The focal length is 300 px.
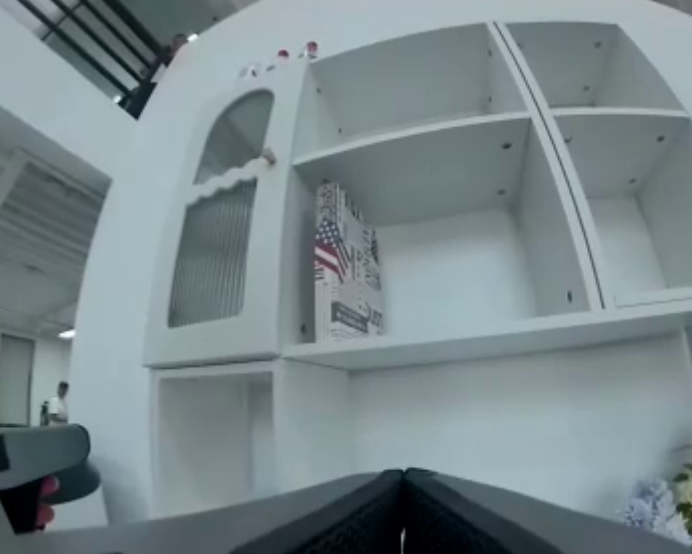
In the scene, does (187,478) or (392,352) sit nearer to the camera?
(392,352)

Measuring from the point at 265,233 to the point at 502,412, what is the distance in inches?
19.85

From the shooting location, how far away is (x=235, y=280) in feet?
1.51

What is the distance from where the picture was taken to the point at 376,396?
567mm

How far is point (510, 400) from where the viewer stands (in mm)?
463

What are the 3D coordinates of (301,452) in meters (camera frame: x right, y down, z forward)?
(-0.069, 0.239, 0.382)

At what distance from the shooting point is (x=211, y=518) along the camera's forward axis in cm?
6.4

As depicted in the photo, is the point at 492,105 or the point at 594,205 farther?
the point at 492,105

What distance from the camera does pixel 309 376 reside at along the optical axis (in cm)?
45.2

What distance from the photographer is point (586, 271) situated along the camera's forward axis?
27.9 centimetres

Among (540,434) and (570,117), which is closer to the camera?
(570,117)

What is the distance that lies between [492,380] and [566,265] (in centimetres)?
26.4

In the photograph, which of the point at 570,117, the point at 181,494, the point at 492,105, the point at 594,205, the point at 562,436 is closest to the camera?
the point at 570,117

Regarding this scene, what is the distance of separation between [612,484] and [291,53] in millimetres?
1325

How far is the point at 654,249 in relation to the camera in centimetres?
42.9

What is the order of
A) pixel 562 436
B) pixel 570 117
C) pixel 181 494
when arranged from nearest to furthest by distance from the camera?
pixel 570 117, pixel 562 436, pixel 181 494

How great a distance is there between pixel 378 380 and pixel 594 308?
1.372 ft

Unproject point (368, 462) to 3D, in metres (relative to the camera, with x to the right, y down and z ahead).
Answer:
(0.032, 0.361, 0.526)

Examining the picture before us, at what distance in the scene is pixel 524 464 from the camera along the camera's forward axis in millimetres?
411

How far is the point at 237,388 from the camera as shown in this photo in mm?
665

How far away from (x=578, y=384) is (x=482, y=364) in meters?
0.19

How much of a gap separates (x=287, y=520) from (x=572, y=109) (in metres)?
0.56

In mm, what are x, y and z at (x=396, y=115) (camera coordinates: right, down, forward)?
(119, -431, 761)
